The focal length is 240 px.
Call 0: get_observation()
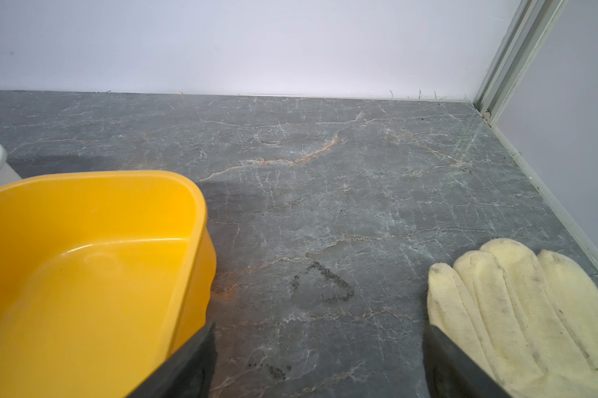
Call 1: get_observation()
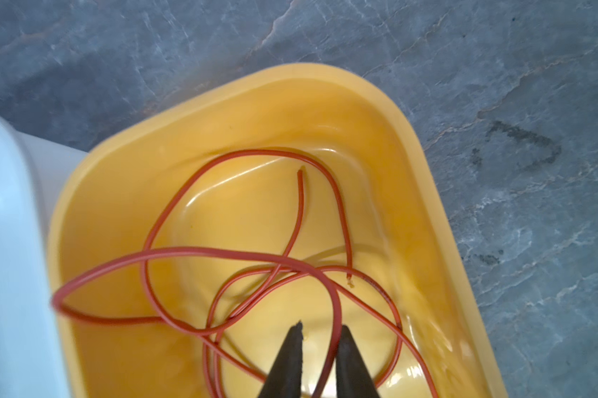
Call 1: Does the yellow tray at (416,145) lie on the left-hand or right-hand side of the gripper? right
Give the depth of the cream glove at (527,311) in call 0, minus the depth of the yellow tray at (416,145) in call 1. 8 centimetres
